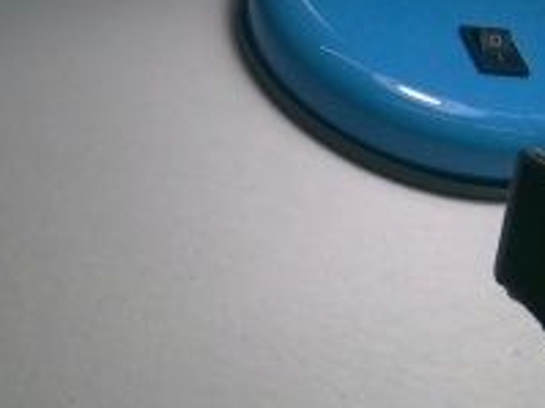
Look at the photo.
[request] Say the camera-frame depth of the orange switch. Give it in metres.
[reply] Can't see any orange switch
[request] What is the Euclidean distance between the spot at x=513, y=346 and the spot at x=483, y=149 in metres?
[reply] 0.053 meters
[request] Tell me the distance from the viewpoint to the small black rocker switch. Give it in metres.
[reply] 0.190 meters
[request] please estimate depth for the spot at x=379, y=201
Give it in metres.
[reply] 0.179 meters
